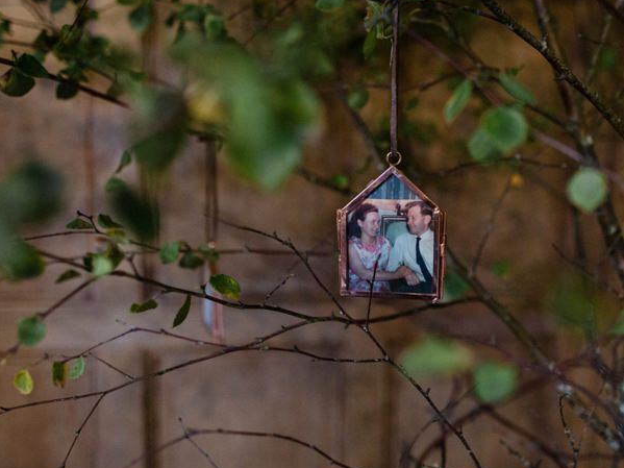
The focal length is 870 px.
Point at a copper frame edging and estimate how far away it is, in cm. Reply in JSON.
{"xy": [434, 228], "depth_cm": 45.0}
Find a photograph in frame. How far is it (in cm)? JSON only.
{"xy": [391, 242], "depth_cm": 45.4}
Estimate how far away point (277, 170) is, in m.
0.276
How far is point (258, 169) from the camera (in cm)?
27.5
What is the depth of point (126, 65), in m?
0.564
